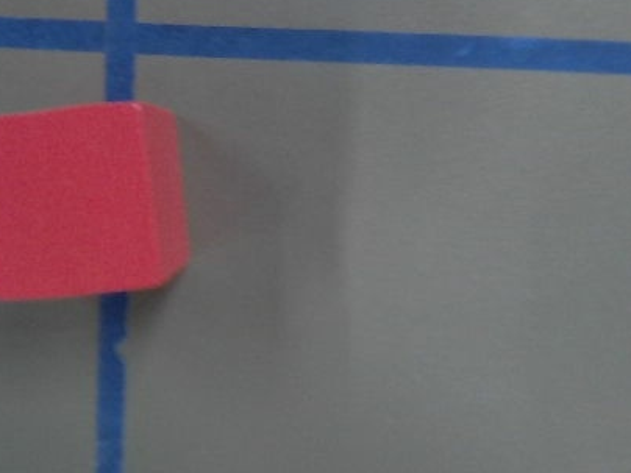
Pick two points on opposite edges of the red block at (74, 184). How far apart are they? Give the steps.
Actual span ≈ 5.0 cm
Edge pixels: (66, 108), (87, 294)
Apparent span = √((87 - 66)² + (294 - 108)²) = 187 px
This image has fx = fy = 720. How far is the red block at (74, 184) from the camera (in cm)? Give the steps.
Depth = focal length × actual span / apparent span = 720 × 5.0 / 187 = 19.3 cm
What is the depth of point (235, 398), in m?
0.24
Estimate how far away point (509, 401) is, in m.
0.24
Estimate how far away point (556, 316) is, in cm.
23.1
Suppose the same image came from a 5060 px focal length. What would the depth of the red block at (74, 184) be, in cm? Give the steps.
Depth = focal length × actual span / apparent span = 5060 × 5.0 / 187 = 135.3 cm
